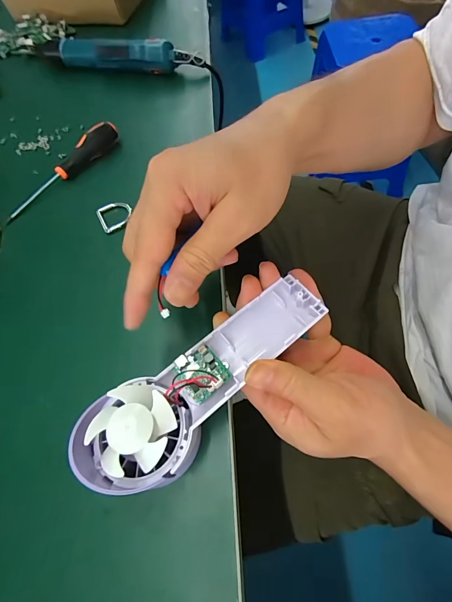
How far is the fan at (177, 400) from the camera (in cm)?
21.1
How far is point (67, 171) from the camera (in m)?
0.329
